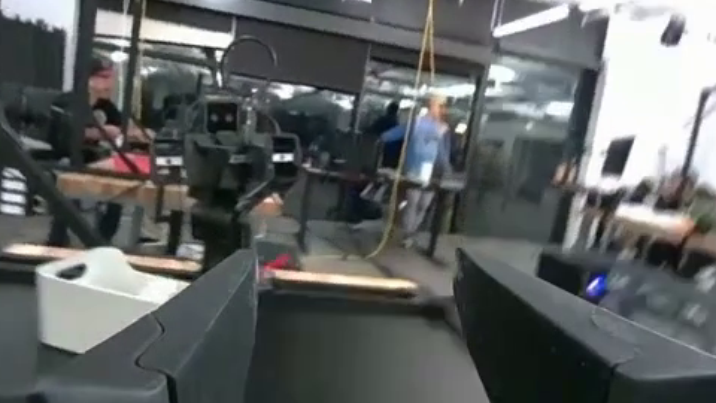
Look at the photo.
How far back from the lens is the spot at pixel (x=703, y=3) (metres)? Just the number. 3.8
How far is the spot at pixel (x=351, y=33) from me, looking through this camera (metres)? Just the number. 3.8
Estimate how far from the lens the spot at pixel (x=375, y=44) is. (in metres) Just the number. 3.9
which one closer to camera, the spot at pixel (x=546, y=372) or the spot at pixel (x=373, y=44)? spot at pixel (x=546, y=372)
